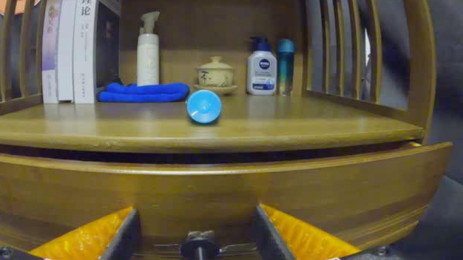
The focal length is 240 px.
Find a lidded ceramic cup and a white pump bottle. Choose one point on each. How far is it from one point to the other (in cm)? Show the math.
Lidded ceramic cup: pixel (215, 72), depth ≈ 45.0 cm
White pump bottle: pixel (148, 52), depth ≈ 47.7 cm
Offset across the image ≈ 15.0 cm
Depth offset = 47.7 - 45.0 = 2.7 cm
Total distance = sqrt(offset across the image^2 + depth offset^2) = sqrt(15.0^2 + 2.7^2) = 15.2 cm
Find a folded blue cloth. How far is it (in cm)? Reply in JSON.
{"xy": [144, 92], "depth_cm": 38.5}
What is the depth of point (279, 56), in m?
0.49
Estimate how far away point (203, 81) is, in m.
0.46
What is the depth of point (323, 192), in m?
0.14
